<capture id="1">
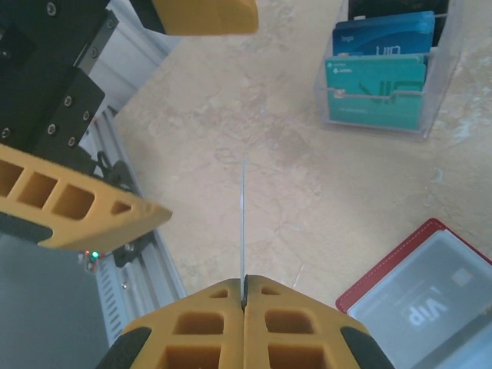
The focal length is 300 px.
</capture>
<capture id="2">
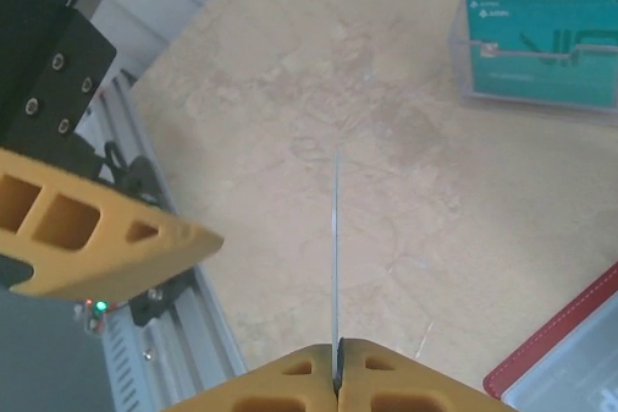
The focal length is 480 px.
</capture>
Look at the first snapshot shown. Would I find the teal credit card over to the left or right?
right

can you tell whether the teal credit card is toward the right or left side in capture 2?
right

